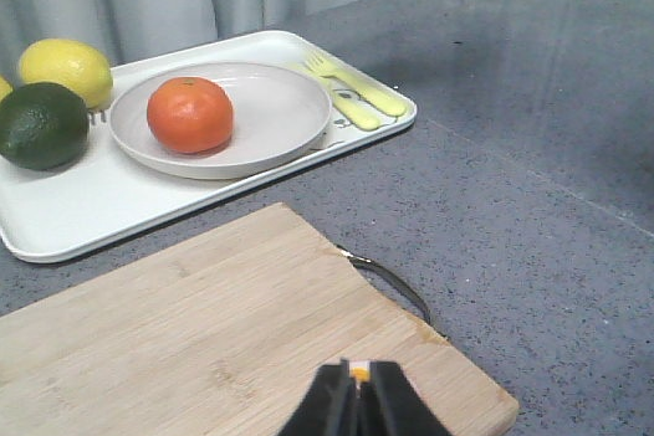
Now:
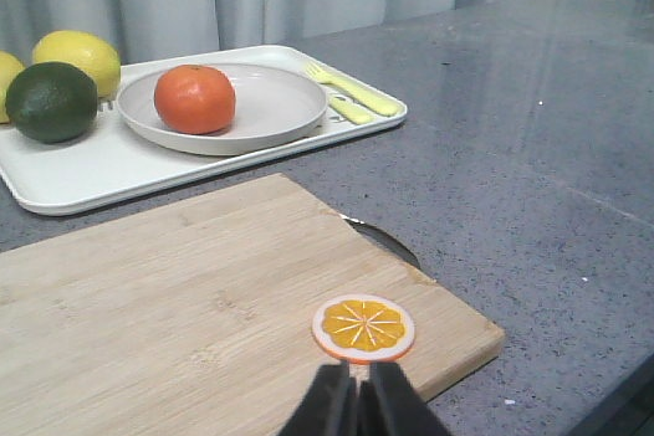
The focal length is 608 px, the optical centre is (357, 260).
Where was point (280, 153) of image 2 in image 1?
[283, 172]
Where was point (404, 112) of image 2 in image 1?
[413, 112]
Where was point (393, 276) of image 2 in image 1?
[401, 334]
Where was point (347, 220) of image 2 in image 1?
[352, 259]
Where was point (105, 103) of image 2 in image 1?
[97, 114]
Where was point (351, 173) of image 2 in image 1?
[356, 192]
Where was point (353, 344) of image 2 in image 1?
hidden
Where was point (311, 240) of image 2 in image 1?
[314, 290]
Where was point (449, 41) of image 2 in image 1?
[462, 12]
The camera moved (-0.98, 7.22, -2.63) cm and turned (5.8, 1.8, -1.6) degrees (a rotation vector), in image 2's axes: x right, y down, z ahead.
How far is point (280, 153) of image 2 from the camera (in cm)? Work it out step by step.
In image 1: (283, 172)
Lens distortion: small
With the camera's turn undone = (283, 172) rotated by (-5.8, -1.8, 1.6) degrees = (266, 232)
Disparity in y = 232 − 153 = 79 px
Pixels from centre = 232 − 260 = -28 px
Depth = (focal length × move down − pixels from centre × move ahead) / disparity = (608 × 7.22 − (-28) × (-2.63)) / 79 = (4389.76 − 73.64) / 79 = 4316.12 / 79 = 54.6 cm
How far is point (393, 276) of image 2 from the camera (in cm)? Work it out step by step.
In image 1: (401, 334)
Lens distortion: small
With the camera's turn undone = (401, 334) rotated by (-5.8, -1.8, 1.6) degrees = (379, 398)
Disparity in y = 398 − 276 = 122 px
Pixels from centre = 398 − 260 = 138 px
Depth = (focal length × move down − pixels from centre × move ahead) / disparity = (608 × 7.22 − 138 × (-2.63)) / 122 = (4389.76 − (-362.94)) / 122 = 4752.7 / 122 = 39.0 cm
